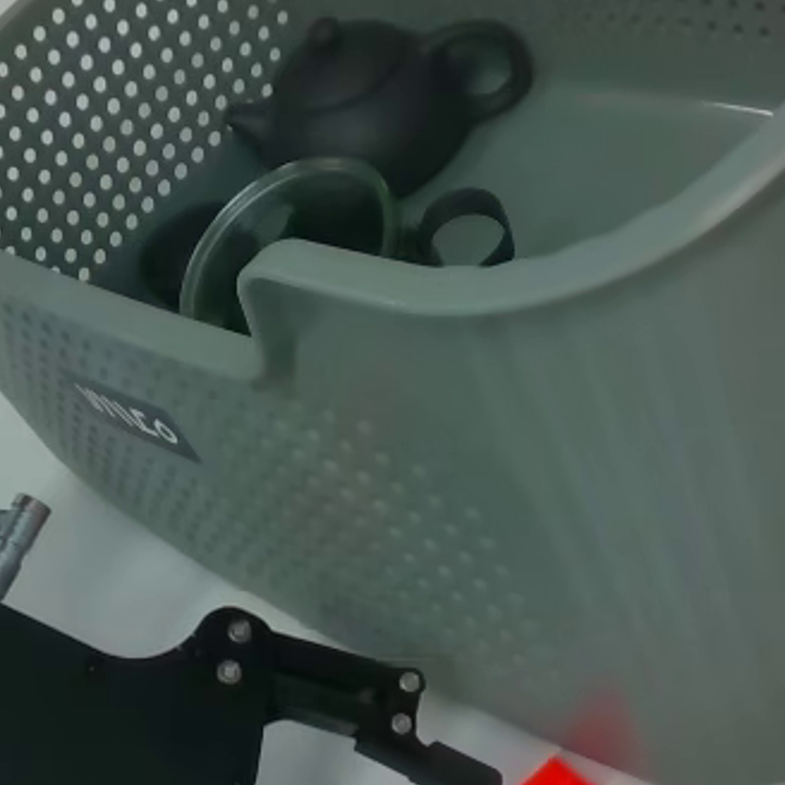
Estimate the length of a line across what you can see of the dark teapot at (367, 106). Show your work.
Actual span ≈ 11.0 cm
Edge pixels: (233, 105), (508, 109)
Apparent span = √((508 − 233)² + (109 − 105)²) = 275 px
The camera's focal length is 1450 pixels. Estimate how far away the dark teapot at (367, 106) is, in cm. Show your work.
Distance = focal length × actual span ÷ apparent span = 1450 × 11.0 ÷ 275 = 58.0 cm
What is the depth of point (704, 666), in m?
0.311
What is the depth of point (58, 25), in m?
0.541
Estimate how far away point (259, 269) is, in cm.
25.6
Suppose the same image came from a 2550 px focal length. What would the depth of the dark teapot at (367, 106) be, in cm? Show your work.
Distance = focal length × actual span ÷ apparent span = 2550 × 11.0 ÷ 275 = 102.0 cm
